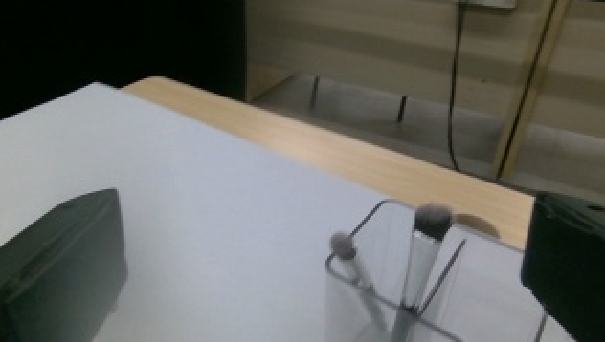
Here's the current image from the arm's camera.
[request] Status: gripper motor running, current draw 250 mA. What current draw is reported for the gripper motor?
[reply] The gripper motor is reported to be drawing 250 mA.
[request] Could you figure out which of the surface at (180, 174) and the smaller brush seen at (343, 243) is farther away?
[reply] The surface at (180, 174)
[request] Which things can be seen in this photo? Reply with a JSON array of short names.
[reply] ["large brush", "small brush", "clear holder", "table", "hanging cable", "gripper fingers"]
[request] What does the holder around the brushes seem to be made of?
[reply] Clear plastic
[request] Which one is more distant from the lens: the dark-headed brush seen at (431, 218) or the surface at (267, 4)?
[reply] The surface at (267, 4)
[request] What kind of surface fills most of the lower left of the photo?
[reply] A smooth white surface
